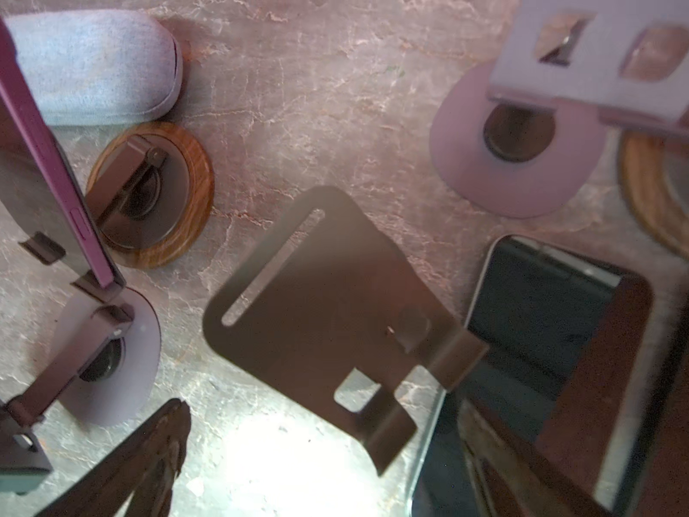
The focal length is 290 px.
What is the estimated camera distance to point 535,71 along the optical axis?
0.106 metres

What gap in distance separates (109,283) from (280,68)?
0.161 meters

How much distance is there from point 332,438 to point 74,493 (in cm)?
12.2

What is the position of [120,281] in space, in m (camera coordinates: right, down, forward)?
(-0.130, 0.013, 0.157)

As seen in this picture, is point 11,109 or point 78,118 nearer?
point 11,109

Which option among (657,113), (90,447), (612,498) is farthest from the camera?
(90,447)

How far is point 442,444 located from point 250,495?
0.108m

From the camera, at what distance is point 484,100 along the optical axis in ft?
0.559

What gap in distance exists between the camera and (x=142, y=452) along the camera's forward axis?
7.3cm

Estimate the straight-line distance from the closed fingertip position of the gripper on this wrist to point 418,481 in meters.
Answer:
0.088

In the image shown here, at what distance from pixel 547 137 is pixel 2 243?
0.364m

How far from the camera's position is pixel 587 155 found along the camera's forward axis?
163mm

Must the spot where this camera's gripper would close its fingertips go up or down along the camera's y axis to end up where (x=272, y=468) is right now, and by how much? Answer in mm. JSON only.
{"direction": "down", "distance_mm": 61}

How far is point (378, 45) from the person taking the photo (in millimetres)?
180

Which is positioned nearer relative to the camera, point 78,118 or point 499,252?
point 499,252

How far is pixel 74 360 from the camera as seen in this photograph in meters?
0.157

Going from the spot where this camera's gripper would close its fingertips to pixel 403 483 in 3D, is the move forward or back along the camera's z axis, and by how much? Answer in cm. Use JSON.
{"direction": "forward", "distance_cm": 6.0}

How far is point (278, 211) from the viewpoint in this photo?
17.6 centimetres

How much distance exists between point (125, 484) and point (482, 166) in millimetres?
190

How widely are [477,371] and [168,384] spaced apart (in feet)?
0.578

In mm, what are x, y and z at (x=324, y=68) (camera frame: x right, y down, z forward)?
(-14, -113, 182)

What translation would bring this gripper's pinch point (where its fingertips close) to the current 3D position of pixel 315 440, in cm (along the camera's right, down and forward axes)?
(-0.6, 4.5, 6.6)

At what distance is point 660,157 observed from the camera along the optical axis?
0.498 ft

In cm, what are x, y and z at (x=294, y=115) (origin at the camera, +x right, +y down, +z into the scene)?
(-3.3, -8.5, 18.1)

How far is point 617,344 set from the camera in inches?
5.77

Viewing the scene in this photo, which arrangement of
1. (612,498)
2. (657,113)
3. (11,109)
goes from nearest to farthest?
1. (11,109)
2. (657,113)
3. (612,498)

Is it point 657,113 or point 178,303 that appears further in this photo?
point 178,303
